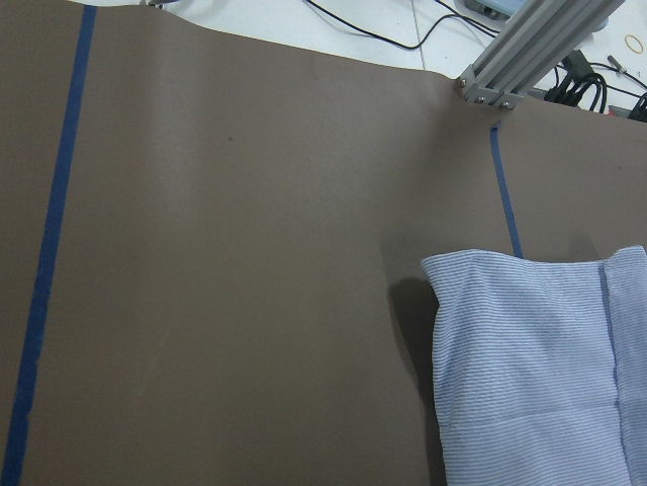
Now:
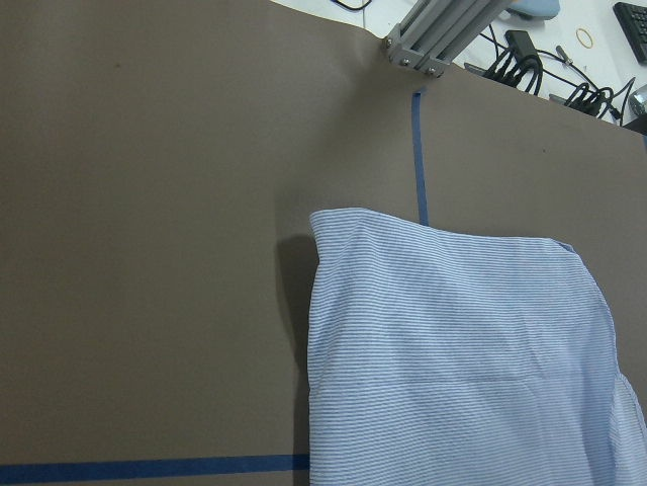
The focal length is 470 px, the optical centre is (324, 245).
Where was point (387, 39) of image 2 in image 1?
[461, 80]
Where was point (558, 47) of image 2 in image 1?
[609, 56]
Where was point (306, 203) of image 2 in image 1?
[410, 246]
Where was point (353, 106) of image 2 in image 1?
[438, 148]
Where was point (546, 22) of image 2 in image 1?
[594, 34]
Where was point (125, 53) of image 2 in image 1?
[236, 125]
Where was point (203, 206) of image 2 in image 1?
[321, 260]
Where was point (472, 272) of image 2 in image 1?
[573, 299]
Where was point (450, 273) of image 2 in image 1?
[554, 303]
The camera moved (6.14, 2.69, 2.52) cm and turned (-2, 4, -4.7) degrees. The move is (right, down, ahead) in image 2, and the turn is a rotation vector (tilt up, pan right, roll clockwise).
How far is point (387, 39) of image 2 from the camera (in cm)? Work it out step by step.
Same point in image 1: (461, 80)
Lens distortion: small
Corrected for the turn = (461, 80) rotated by (2, -4, 4.7) degrees = (441, 75)
Parallax in x = 441 - 387 = 54 px
Pixels from centre = 441 - 324 = 117 px
Depth = (focal length * move right - pixels from centre * move ahead) / parallax = (470 * 6.14 - 117 * 2.52) / 54 = (2885.8 - 294.84) / 54 = 2590.96 / 54 = 48.0 cm
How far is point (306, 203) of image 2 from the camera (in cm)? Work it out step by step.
Same point in image 1: (410, 246)
Lens distortion: small
Corrected for the turn = (410, 246) rotated by (2, -4, 4.7) degrees = (377, 235)
Parallax in x = 377 - 306 = 71 px
Pixels from centre = 377 - 324 = 53 px
Depth = (focal length * move right - pixels from centre * move ahead) / parallax = (470 * 6.14 - 53 * 2.52) / 71 = (2885.8 - 133.56) / 71 = 2752.24 / 71 = 38.8 cm
